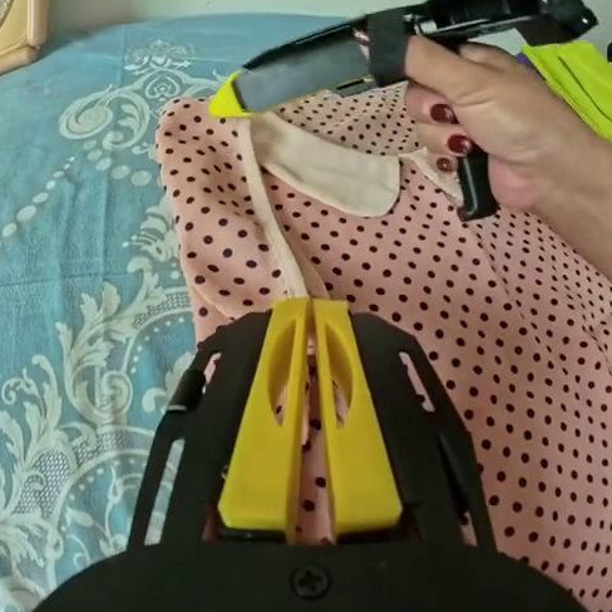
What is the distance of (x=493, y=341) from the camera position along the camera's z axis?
0.935 feet

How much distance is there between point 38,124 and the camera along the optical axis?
1.163 feet

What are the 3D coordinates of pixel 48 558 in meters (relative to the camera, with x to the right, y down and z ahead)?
(-0.174, 0.167, 0.158)

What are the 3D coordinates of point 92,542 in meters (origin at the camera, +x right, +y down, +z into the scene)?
(-0.139, 0.151, 0.171)

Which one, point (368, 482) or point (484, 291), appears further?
point (484, 291)

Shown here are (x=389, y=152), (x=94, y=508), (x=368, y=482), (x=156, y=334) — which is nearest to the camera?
(x=368, y=482)

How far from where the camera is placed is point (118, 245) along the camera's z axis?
0.285 metres

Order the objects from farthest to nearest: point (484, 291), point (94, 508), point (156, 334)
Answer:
point (484, 291)
point (156, 334)
point (94, 508)

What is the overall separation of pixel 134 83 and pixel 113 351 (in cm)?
40.5

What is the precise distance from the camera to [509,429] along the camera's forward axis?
24.9 centimetres

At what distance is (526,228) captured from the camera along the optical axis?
0.370 meters

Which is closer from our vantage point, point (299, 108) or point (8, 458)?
point (8, 458)

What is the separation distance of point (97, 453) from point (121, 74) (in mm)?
516

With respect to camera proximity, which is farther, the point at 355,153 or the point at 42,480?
the point at 355,153

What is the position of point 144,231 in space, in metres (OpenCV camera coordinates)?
(-0.146, -0.068, 0.295)

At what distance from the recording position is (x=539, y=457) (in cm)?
23.6

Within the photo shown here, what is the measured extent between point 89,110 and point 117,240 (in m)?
0.247

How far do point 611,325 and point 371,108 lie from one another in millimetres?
408

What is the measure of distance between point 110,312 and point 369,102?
0.412 metres

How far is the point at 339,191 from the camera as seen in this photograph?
341mm

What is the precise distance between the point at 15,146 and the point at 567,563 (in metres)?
0.734

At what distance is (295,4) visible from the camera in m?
0.592

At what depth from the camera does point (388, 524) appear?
60mm
